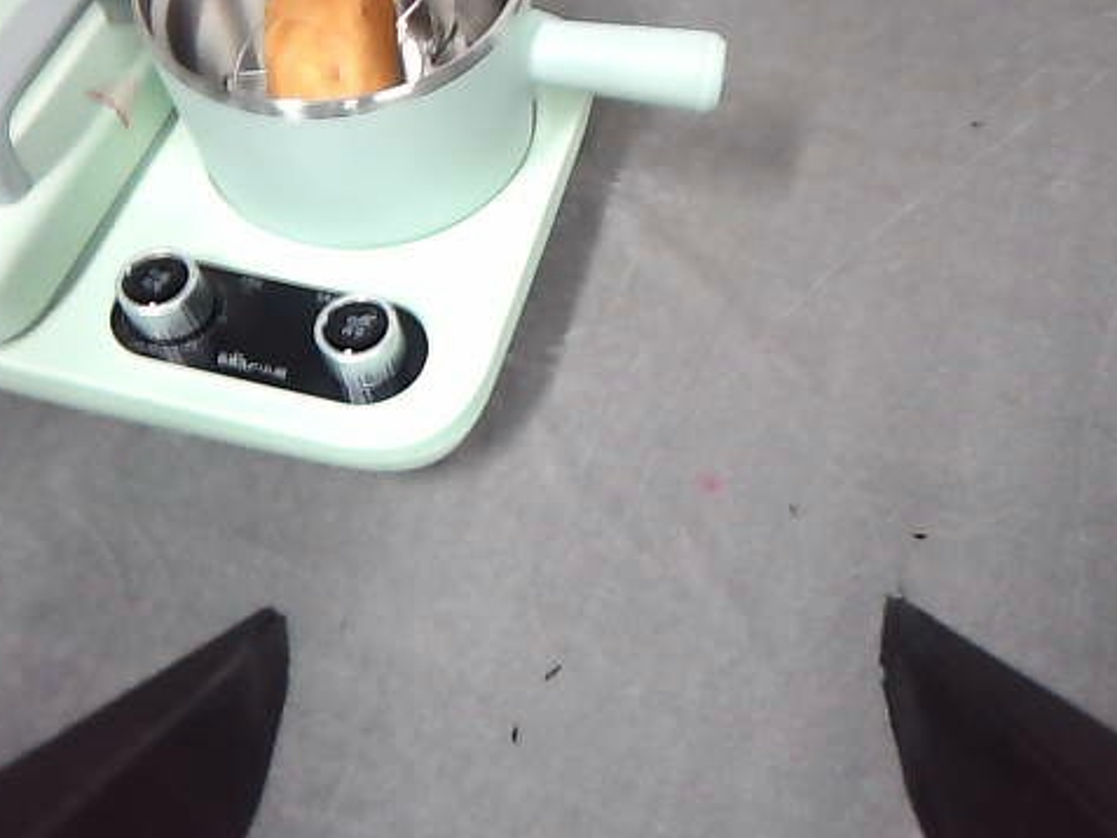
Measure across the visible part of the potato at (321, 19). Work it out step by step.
Physical size ≈ 5.2 cm
Edge pixels: (264, 23), (398, 14)
Size in the image = sqrt((398 - 264)^2 + (23 - 14)^2) = 134 px
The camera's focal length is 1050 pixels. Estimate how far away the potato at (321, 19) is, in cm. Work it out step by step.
Distance = focal length * physical size / size in the image = 1050 * 5.2 / 134 = 40.7 cm
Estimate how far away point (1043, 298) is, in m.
0.508
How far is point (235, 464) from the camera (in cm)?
46.8
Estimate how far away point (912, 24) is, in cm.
60.6
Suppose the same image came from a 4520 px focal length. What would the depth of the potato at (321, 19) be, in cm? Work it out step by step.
Distance = focal length * physical size / size in the image = 4520 * 5.2 / 134 = 175.4 cm
